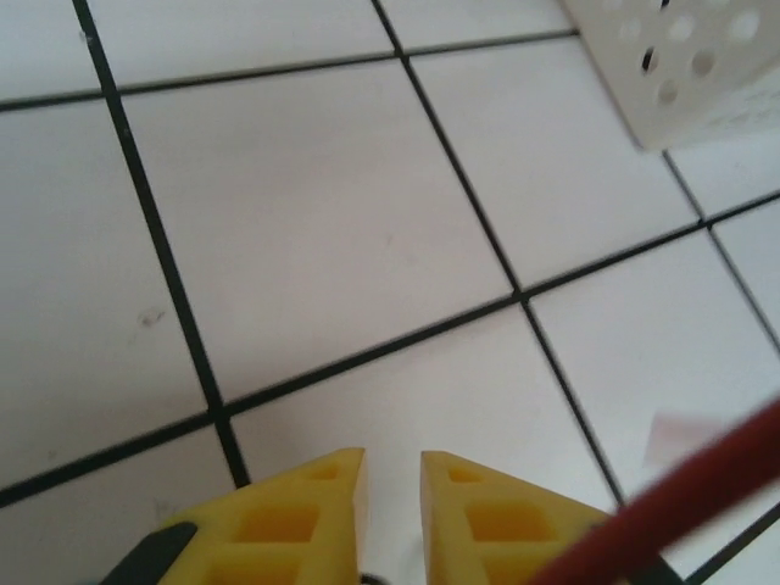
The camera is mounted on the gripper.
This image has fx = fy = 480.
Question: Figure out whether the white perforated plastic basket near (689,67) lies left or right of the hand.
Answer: Right, I think.

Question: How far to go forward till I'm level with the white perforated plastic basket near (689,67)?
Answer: 120mm forward.

